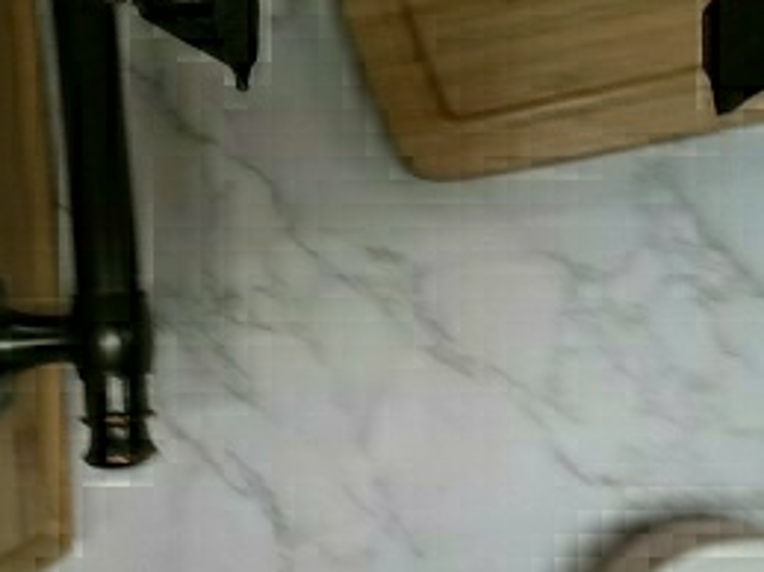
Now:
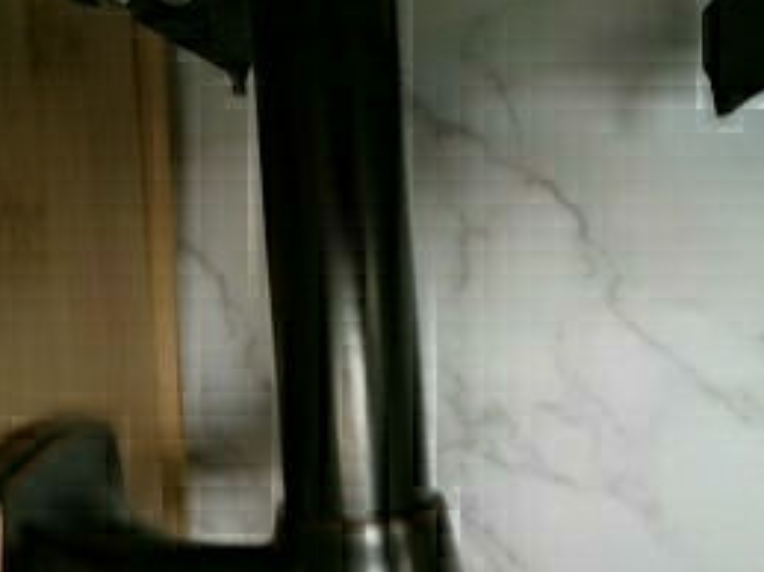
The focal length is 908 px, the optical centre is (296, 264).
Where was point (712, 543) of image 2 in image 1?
[343, 358]
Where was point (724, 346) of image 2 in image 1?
[347, 253]
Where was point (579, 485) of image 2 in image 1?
[275, 331]
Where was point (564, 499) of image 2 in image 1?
[267, 339]
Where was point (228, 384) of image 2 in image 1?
hidden
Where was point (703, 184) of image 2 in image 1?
[335, 168]
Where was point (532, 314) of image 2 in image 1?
[250, 239]
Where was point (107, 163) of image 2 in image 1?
[11, 153]
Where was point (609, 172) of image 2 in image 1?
[288, 162]
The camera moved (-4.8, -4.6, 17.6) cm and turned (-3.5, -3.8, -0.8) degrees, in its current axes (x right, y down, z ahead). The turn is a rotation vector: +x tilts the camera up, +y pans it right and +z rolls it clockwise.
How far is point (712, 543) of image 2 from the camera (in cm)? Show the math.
In image 1: (343, 358)
Lens distortion: small
With the camera's turn undone = (343, 358) rotated by (3.5, 3.8, 0.8) degrees = (402, 304)
Disparity in x = 402 − 712 = -310 px
Pixels from centre = 402 − 296 = 106 px
Depth = (focal length × move right − pixels from centre × move ahead) / disparity = (908 × (-4.8) − 106 × 17.6) / (-310) = (-4358.4 − 1865.6) / (-310) = -6224 / (-310) = 20.1 cm
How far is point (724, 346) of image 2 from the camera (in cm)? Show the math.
In image 1: (347, 253)
Lens distortion: small
With the camera's turn undone = (347, 253) rotated by (3.5, 3.8, 0.8) degrees = (408, 198)
Disparity in x = 408 − 724 = -316 px
Pixels from centre = 408 − 296 = 112 px
Depth = (focal length × move right − pixels from centre × move ahead) / disparity = (908 × (-4.8) − 112 × 17.6) / (-316) = (-4358.4 − 1971.2) / (-316) = -6329.6 / (-316) = 20.0 cm
